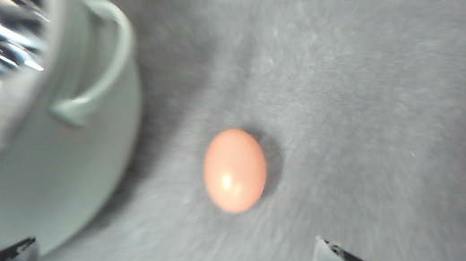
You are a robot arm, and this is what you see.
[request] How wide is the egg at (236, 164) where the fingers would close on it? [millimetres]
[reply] 43 millimetres
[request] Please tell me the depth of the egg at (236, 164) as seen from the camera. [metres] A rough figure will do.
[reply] 0.27 metres
